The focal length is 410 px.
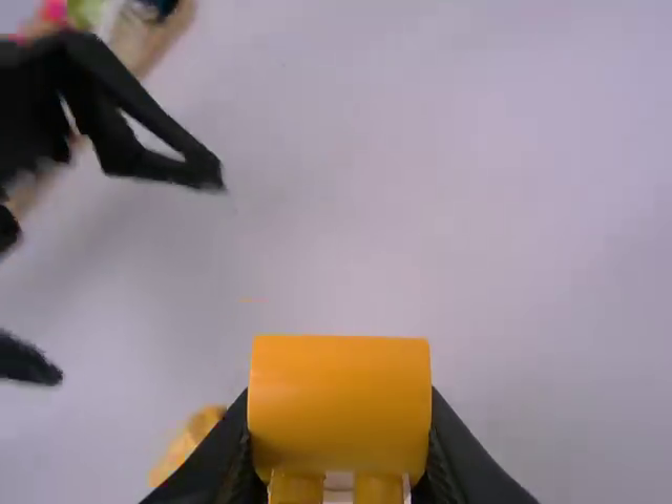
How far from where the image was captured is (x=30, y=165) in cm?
18.9

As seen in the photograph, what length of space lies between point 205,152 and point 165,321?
0.16 metres

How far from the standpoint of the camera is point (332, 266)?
0.835 feet

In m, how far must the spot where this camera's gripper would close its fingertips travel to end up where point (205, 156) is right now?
0.12

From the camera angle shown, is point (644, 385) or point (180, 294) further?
point (180, 294)

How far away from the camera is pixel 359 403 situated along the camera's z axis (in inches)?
2.78

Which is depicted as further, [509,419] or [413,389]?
[509,419]

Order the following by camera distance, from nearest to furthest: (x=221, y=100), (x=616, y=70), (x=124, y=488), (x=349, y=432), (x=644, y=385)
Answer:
(x=349, y=432) → (x=644, y=385) → (x=616, y=70) → (x=124, y=488) → (x=221, y=100)

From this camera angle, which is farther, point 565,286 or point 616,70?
point 616,70

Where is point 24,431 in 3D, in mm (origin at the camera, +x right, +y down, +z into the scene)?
(-235, 131, 306)

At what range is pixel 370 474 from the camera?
7.5cm

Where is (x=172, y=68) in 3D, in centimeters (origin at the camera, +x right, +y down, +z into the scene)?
(-16.1, -18.4, 40.0)

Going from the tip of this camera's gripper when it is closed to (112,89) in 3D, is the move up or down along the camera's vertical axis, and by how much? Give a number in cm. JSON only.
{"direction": "up", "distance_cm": 10.3}

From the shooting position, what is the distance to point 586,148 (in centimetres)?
22.0

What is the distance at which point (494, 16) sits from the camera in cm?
27.5

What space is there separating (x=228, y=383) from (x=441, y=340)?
132 mm

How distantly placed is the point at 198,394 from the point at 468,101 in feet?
0.82

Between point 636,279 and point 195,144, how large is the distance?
208 mm

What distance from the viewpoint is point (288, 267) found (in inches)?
10.50

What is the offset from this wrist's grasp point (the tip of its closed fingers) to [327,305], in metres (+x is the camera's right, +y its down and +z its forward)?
(-0.007, -0.006, 0.152)

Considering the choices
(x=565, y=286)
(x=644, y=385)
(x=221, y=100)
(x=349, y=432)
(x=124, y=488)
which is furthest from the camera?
(x=221, y=100)

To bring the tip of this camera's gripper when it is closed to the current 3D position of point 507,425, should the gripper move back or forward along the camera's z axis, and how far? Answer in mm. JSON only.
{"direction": "forward", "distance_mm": 94}

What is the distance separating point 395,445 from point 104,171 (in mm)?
203

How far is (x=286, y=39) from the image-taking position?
34.9cm

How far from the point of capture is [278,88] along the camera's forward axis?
1.085ft

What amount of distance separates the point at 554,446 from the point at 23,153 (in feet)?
0.89

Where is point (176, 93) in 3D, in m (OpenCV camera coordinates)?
(-0.150, -0.152, 0.382)
